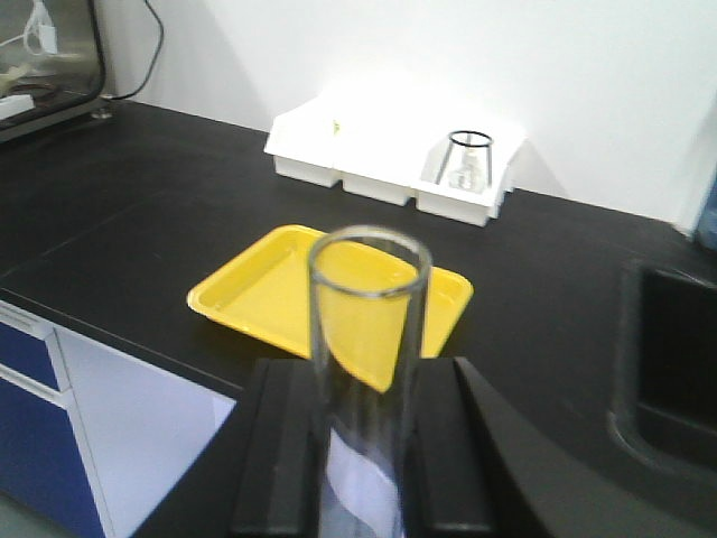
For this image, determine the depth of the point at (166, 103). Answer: I'd estimate 147.3 cm.
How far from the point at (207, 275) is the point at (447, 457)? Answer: ~77.6 cm
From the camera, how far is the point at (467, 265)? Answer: The point at (467, 265) sits about 89.2 cm away.
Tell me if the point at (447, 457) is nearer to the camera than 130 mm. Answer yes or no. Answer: Yes
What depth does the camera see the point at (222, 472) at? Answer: 8.6 cm.
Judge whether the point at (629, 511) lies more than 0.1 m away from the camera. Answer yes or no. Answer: No
